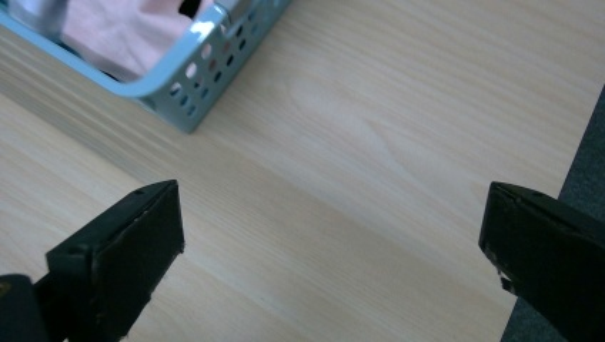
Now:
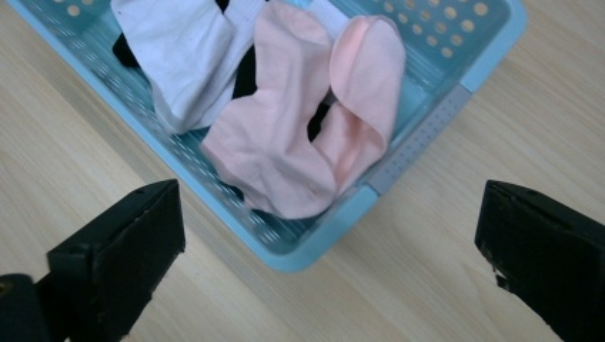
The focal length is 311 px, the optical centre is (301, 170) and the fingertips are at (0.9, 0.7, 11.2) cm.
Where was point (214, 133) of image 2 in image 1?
[73, 18]
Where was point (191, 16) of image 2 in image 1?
out of view
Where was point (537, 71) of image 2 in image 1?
out of view
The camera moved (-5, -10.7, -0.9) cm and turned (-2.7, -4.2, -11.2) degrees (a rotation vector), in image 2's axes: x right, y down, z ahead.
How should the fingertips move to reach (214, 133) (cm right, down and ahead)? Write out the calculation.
Same point in image 1: (73, 18)
Lens distortion: small
Corrected for the turn = (73, 18) rotated by (2.7, 4.2, 11.2) degrees = (135, -32)
Parallax in y = -32 - 133 = -165 px
Pixels from centre = -32 - 170 = -202 px
Depth = (focal length * move down - pixels from centre * move ahead) / parallax = (311 * (-10.7) - (-202) * (-0.9)) / (-165) = (-3327.7 - 181.8) / (-165) = -3509.5 / (-165) = 21.3 cm
Right of the camera = (x - centre x) * depth / focal length = (214 - 301) * 21.3 / 311 = -6.0 cm
Down from the camera = (y - centre y) * depth / focal length = (133 - 170) * 21.3 / 311 = -2.5 cm
Offset = (right, down, depth) - fingertips = (-6.0, -2.5, 21.3) - (0.9, 0.7, 11.2) = (-6.9, -3.2, 10.1) cm
Would closing now pinch that exact spot? no
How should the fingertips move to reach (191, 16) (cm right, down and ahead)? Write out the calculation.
Same point in image 1: out of view, so can't triangulate
Depth: about 25.2 cm
Right of the camera = (x - centre x) * depth / focal length = (191 - 301) * 25.2 / 311 = -8.9 cm
Down from the camera = (y - centre y) * depth / focal length = (16 - 170) * 25.2 / 311 = -12.5 cm
Offset = (right, down, depth) - fingertips = (-8.9, -12.5, 25.2) - (0.9, 0.7, 11.2) = (-9.8, -13.2, 14.0) cm
Would closing now pinch that exact spot? no
